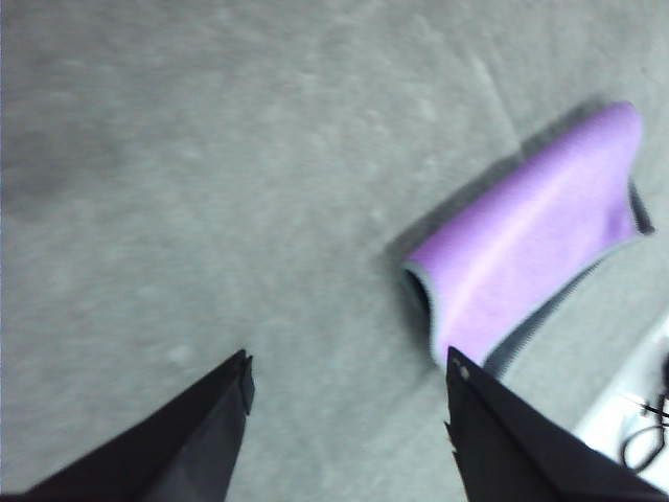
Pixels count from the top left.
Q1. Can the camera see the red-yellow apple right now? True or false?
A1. false

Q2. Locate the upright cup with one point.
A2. not in this picture

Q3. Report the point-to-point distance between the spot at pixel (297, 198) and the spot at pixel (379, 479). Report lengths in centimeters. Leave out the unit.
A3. 19.3

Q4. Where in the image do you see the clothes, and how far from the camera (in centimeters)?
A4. (528, 252), 33.8 cm

